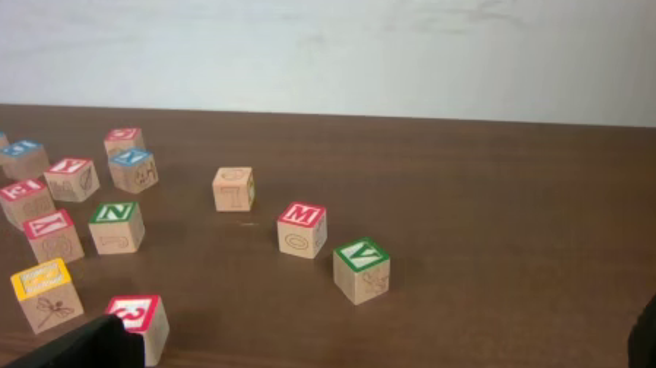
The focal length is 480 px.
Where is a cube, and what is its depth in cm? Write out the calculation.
Location: (46, 291)
Endpoints: (35, 267), (58, 323)
Apparent size = √((58 − 35)² + (323 − 267)²) = 61 px
True size ≈ 4.0 cm
Distance = focal length × true size / apparent size = 480 × 4.0 / 61 = 31.5 cm
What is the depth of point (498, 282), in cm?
35.7
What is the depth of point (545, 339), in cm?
31.0
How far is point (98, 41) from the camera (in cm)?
60.6
